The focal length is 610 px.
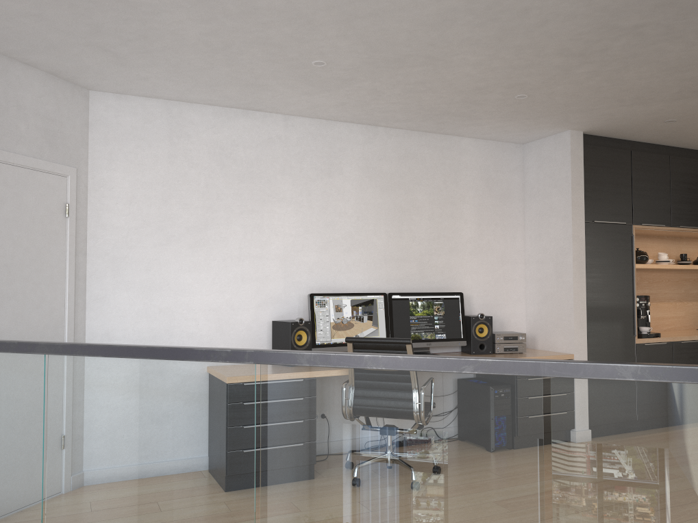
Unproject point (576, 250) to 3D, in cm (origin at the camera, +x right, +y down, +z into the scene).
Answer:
(197, -10, 527)

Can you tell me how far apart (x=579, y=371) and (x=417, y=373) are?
510 millimetres

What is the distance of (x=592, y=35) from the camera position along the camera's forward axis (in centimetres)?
331

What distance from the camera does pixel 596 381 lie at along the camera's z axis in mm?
1847

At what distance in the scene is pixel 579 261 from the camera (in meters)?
5.28

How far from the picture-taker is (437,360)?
1992mm

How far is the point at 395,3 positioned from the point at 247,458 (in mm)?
2177

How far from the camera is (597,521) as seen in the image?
6.00 ft

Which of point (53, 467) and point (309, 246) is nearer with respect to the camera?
point (53, 467)

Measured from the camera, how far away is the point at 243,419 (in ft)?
7.38

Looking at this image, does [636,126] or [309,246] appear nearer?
[309,246]

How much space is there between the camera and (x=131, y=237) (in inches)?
169

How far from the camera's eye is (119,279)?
4245mm

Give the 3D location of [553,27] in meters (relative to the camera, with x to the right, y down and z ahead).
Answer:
(1.08, -1.24, 3.21)

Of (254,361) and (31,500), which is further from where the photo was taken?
(31,500)

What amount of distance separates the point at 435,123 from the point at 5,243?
330 centimetres

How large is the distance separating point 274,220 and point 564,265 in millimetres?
2572

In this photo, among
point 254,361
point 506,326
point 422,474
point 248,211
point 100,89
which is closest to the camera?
point 422,474

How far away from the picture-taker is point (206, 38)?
11.0ft

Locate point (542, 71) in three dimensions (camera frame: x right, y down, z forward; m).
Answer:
(1.23, -1.21, 3.87)

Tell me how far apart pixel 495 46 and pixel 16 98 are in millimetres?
2849

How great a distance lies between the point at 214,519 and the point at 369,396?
79 centimetres

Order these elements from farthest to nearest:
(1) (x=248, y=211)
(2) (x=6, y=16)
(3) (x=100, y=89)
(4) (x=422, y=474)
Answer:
(1) (x=248, y=211) > (3) (x=100, y=89) > (2) (x=6, y=16) > (4) (x=422, y=474)
